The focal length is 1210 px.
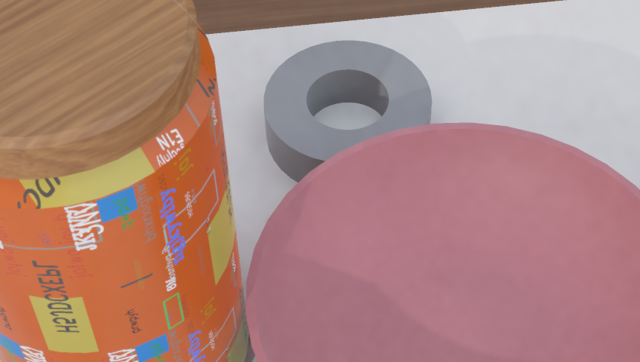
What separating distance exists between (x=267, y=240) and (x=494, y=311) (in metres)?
0.084

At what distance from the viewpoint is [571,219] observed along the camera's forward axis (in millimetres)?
431

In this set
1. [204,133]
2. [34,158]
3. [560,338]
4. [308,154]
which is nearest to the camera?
[34,158]

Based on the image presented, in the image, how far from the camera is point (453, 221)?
1.448 ft

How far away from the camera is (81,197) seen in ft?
0.958

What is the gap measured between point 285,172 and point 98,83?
18.4 cm

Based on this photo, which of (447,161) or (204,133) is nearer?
(204,133)

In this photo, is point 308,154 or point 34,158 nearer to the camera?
point 34,158

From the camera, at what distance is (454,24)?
520 millimetres

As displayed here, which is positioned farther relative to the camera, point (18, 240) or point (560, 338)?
point (560, 338)

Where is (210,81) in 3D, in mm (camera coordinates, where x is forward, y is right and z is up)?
(315, -28, 26)

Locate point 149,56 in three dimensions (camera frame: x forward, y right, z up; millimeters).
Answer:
(295, -41, 30)

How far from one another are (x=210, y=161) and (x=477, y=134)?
0.467 ft

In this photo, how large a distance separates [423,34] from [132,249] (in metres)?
0.238

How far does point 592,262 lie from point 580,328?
2.4 centimetres

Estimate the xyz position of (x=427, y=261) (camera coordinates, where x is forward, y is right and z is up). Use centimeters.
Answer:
(43.6, 3.9, -2.9)

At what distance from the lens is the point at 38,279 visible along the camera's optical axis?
12.38 inches

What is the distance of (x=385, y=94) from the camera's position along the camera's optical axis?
0.474 m

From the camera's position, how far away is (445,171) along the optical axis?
441mm

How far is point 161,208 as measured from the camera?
0.309 m

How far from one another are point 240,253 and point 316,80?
77 millimetres

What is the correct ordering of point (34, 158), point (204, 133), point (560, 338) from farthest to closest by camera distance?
1. point (560, 338)
2. point (204, 133)
3. point (34, 158)

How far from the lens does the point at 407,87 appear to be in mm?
471
